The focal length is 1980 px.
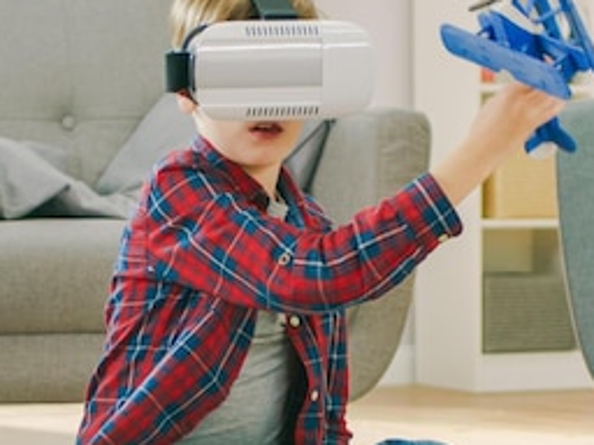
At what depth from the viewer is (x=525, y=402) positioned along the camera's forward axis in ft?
13.6

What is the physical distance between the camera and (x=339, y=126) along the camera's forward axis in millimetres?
2603

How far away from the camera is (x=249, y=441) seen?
1900mm

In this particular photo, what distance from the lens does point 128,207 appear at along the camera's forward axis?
9.08 feet

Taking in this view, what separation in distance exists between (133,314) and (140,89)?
1.23 meters

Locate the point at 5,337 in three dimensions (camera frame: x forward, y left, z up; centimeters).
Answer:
(247, 37, -14)

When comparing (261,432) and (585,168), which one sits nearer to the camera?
(261,432)

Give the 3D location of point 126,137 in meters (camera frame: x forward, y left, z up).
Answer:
(3.00, 0.26, 0.13)

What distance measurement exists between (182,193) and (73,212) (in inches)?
37.3

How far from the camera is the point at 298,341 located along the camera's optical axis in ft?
6.12

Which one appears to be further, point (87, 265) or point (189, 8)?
point (87, 265)

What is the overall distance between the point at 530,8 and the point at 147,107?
1.62 meters

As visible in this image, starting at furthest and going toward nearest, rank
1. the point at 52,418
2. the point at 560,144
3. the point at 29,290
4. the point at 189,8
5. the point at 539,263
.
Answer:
the point at 539,263
the point at 52,418
the point at 29,290
the point at 189,8
the point at 560,144

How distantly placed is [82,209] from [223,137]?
3.10 feet

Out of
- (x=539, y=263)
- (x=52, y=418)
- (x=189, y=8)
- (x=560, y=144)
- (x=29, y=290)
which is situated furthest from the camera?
(x=539, y=263)

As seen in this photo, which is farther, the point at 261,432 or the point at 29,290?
the point at 29,290

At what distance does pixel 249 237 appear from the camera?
67.6 inches

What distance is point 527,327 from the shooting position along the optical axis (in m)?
4.48

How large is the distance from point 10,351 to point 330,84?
1.23 meters

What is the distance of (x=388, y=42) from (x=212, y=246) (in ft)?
9.64

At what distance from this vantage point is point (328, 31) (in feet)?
4.40

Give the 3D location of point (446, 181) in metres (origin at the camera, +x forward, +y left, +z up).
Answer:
(1.59, -0.12, 0.03)

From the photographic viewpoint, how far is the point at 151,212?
5.96 feet
